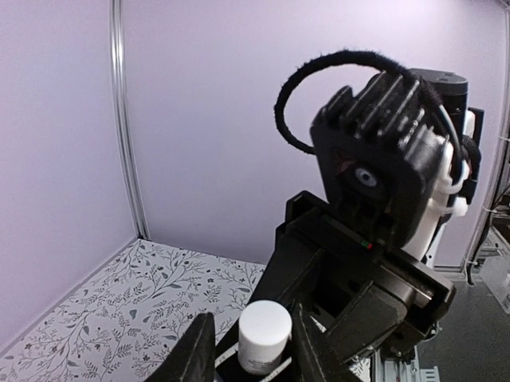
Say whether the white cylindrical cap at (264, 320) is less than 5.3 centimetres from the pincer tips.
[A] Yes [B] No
[A]
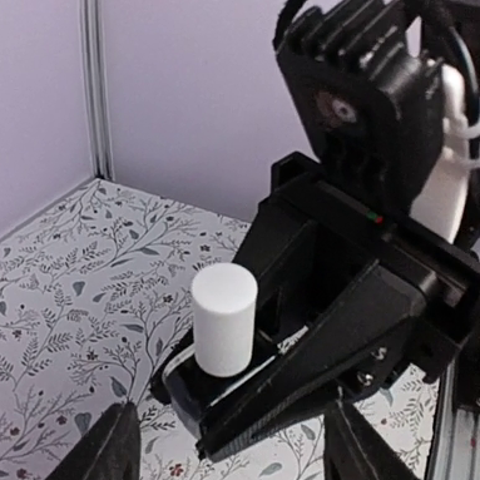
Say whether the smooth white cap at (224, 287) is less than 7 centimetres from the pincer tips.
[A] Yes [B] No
[A]
